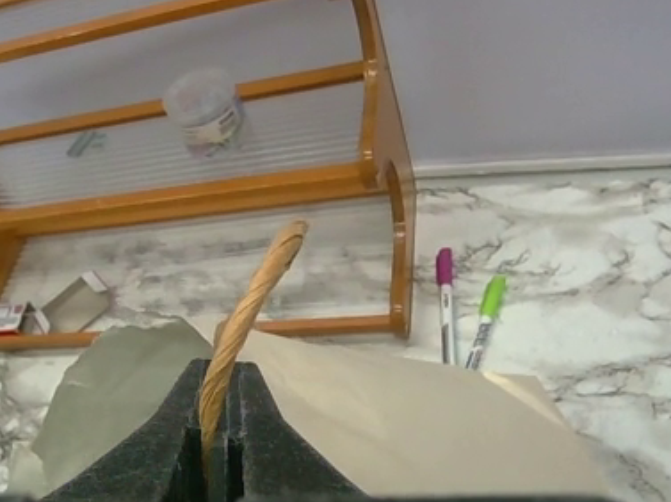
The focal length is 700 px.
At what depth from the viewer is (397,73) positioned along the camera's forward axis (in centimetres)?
67.1

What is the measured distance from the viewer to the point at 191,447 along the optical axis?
0.307 ft

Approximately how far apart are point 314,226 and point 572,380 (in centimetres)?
29.2

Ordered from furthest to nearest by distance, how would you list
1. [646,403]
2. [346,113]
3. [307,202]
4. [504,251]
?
1. [307,202]
2. [504,251]
3. [346,113]
4. [646,403]

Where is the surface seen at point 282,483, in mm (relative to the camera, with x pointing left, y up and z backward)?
(6, -27, -81)

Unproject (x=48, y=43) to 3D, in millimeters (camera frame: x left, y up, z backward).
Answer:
(212, 153, -503)

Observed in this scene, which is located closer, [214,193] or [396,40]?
[214,193]

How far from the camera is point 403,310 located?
58.3 centimetres

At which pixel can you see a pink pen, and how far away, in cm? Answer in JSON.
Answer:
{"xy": [445, 292], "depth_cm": 62.1}

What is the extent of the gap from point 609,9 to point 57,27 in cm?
43.6

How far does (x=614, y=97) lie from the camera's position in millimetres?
647

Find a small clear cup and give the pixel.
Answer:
(205,105)

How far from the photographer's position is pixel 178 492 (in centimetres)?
7.8

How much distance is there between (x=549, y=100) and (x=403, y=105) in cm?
13.1

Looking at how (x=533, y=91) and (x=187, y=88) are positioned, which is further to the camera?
(x=533, y=91)

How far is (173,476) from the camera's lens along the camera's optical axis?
8.2 cm

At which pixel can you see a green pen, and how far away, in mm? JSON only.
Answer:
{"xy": [486, 315], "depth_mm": 596}

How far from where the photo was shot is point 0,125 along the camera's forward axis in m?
0.815

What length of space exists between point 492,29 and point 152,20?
0.966 feet

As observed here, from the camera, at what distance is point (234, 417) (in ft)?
0.345
